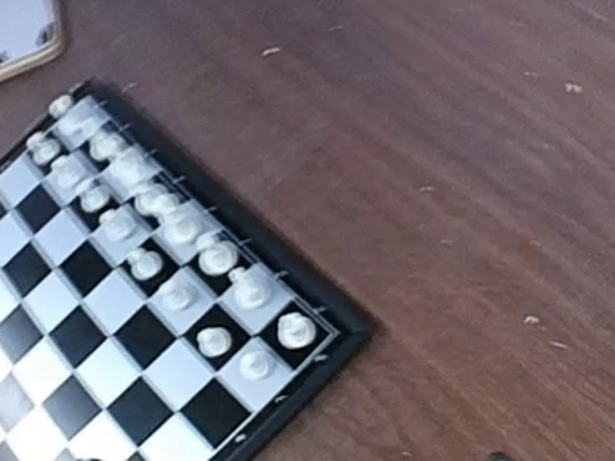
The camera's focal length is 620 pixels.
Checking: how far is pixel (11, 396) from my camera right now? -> 13.7 inches.
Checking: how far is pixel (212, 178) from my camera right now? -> 16.1 inches.
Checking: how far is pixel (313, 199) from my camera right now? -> 15.5 inches.
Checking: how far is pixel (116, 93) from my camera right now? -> 17.7 inches.
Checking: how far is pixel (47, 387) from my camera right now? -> 13.7 inches.
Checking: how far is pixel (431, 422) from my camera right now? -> 13.1 inches.
